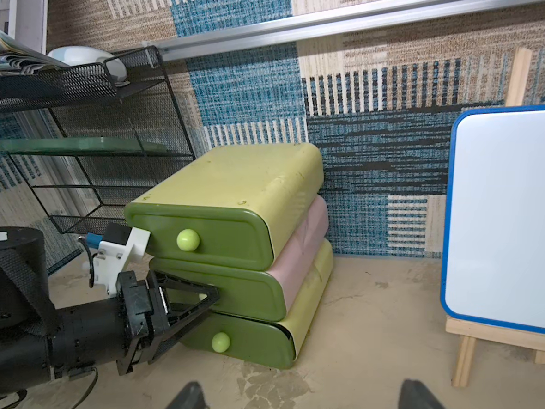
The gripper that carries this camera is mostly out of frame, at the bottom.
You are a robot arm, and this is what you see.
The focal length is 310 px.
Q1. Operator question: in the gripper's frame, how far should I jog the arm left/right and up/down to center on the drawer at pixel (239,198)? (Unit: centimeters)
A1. Left 7.4 centimeters and down 4.2 centimeters

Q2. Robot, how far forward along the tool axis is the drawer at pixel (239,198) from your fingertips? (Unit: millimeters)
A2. 257 millimeters

